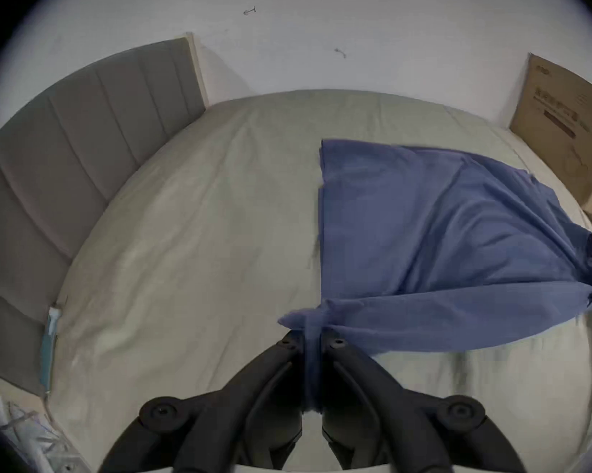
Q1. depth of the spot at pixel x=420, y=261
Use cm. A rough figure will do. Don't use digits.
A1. eighteen centimetres

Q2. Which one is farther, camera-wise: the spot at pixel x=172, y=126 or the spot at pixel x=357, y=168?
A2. the spot at pixel x=172, y=126

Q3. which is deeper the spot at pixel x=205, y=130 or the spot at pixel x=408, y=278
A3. the spot at pixel x=205, y=130

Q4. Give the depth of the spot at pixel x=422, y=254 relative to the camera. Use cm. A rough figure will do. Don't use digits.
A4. eighteen centimetres

